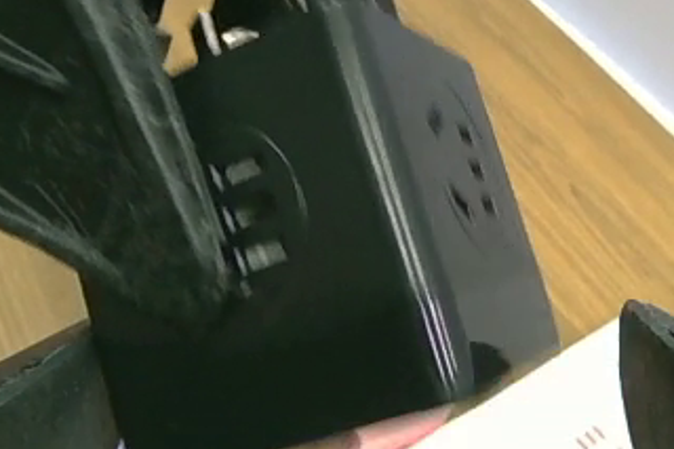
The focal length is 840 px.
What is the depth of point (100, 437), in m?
0.14
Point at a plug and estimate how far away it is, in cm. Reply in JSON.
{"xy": [388, 300], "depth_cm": 11.1}
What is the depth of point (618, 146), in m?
0.63
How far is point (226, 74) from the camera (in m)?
0.12
